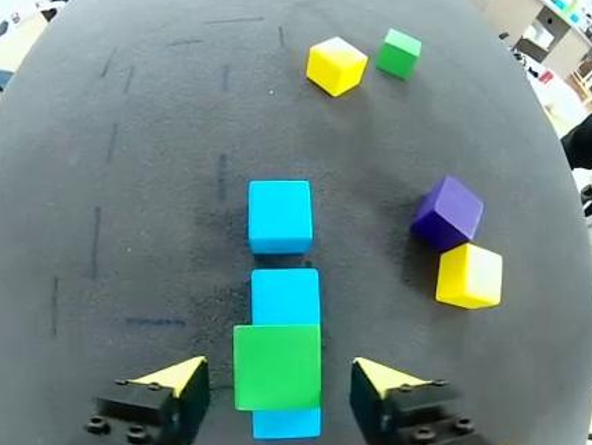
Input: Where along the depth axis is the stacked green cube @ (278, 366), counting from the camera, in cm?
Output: About 9.1 centimetres
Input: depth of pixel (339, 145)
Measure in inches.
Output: About 7.6 inches
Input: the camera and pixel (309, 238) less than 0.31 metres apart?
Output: Yep
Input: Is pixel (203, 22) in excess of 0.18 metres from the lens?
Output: Yep
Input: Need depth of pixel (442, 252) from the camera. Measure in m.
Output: About 0.174 metres
